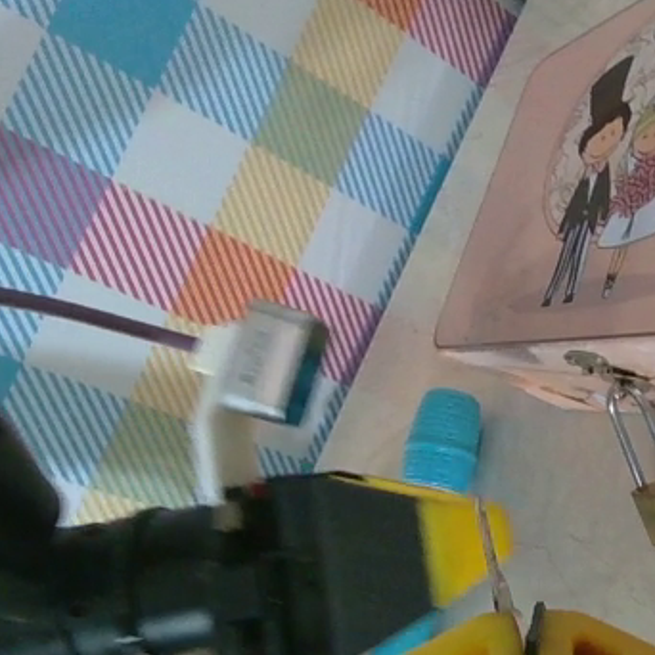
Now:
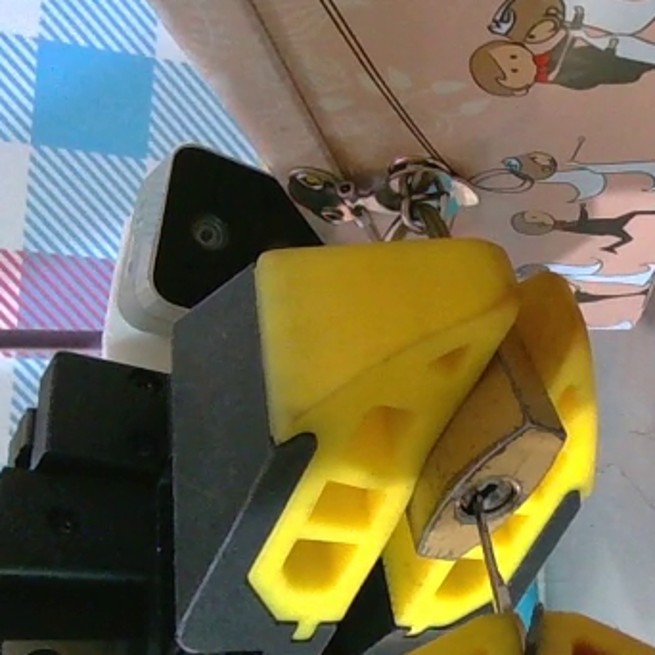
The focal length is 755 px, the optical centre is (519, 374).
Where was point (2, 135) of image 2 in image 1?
[21, 9]
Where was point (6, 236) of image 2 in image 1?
out of view
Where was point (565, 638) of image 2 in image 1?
on the gripper
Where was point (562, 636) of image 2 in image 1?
on the gripper
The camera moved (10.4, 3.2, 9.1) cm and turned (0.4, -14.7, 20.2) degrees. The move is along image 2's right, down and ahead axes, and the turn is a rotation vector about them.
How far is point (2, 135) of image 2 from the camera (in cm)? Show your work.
In image 1: (21, 9)
Lens distortion: too large to triangulate
Estimated depth ≈ 60.0 cm
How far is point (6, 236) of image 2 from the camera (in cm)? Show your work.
In image 1: out of view, so can't triangulate
Estimated depth ≈ 60.1 cm
